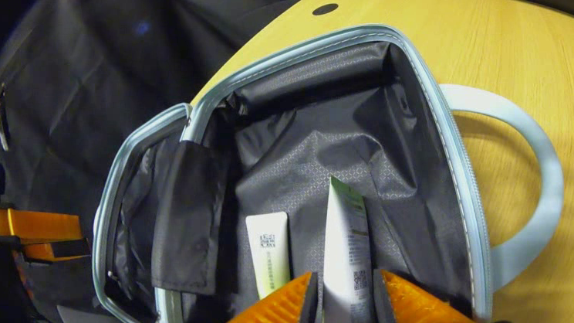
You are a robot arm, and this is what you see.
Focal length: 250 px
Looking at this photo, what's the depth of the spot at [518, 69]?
6.7 in
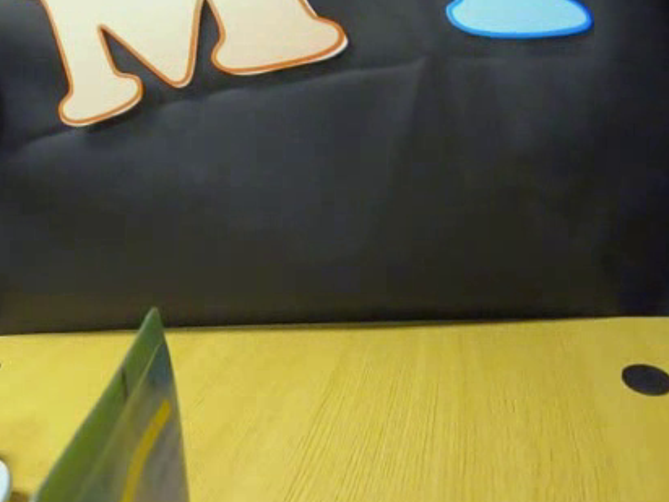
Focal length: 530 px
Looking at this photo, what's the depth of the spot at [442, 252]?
23.9 in
